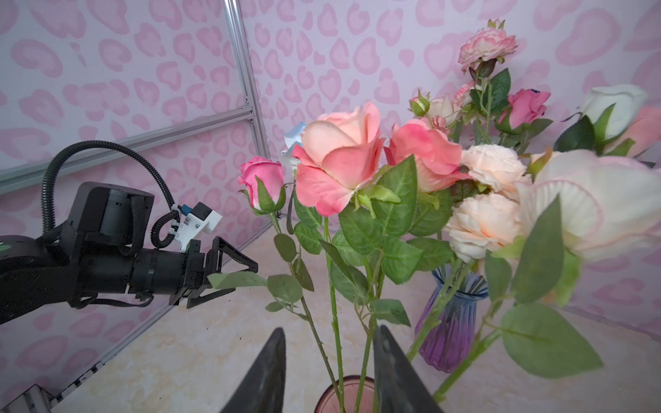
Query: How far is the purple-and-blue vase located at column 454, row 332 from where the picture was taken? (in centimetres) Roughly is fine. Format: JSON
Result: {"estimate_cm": 40}
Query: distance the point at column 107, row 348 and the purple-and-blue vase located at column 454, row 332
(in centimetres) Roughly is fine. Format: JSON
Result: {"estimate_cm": 82}
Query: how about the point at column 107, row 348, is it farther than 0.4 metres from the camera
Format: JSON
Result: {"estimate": true}
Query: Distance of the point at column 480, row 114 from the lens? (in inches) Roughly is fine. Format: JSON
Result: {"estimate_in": 16}
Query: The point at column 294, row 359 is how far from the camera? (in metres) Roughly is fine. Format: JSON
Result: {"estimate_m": 0.50}
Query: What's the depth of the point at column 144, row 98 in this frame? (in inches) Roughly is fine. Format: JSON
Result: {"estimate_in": 22}
